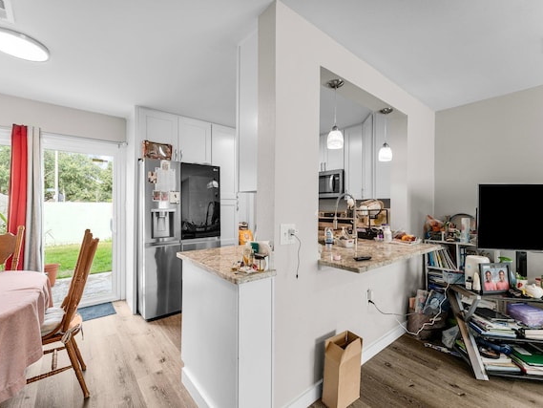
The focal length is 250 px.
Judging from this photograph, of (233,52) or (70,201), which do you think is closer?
(233,52)

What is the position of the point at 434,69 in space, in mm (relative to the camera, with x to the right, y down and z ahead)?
(1397, -1151, 2149)

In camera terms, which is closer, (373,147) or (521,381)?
(521,381)

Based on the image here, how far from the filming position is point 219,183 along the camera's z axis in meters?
3.59

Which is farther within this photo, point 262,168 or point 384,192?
point 384,192

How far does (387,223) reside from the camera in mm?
3038

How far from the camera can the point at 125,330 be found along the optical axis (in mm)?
2743

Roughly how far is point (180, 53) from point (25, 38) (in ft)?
3.28

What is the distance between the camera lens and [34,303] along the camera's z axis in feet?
5.03

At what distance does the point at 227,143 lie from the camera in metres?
3.78

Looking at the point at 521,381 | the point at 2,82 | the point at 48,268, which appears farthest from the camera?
the point at 48,268

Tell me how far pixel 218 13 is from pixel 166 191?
205 cm

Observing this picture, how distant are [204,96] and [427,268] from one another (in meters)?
3.05

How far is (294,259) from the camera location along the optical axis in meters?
1.56

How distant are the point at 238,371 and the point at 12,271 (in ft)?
6.88

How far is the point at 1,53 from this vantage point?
6.56ft

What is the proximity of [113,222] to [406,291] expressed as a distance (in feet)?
12.2

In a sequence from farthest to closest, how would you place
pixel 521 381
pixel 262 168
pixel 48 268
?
pixel 48 268 > pixel 521 381 > pixel 262 168

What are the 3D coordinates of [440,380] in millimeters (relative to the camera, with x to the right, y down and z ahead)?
(1293, 1350, 1922)

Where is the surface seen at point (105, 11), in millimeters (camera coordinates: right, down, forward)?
(-1002, -1160, 1555)

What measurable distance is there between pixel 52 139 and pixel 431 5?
3912 millimetres

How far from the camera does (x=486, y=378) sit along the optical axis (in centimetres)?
193

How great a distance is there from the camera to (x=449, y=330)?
240 cm
